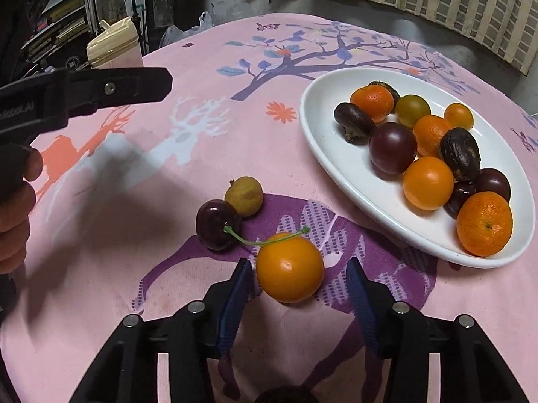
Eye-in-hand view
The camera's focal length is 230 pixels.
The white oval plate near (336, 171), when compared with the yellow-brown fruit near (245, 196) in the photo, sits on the right.
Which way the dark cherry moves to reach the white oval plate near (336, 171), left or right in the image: right.
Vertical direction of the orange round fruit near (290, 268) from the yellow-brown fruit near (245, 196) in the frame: down
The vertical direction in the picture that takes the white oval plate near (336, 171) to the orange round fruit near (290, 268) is down.
